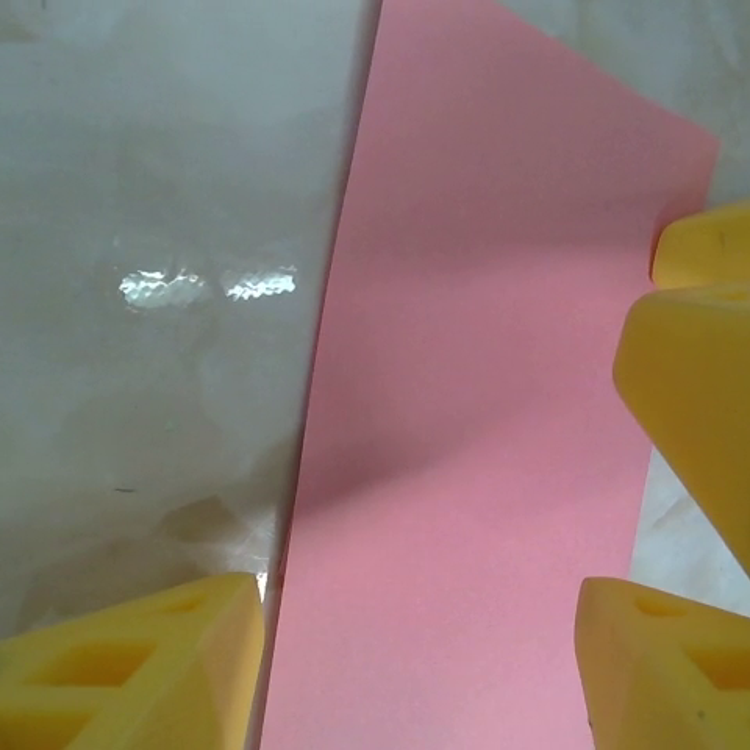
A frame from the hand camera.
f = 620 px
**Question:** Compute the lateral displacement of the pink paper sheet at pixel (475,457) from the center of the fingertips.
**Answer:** 11 millimeters right

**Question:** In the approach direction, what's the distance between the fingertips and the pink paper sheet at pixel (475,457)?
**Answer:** 35 millimeters

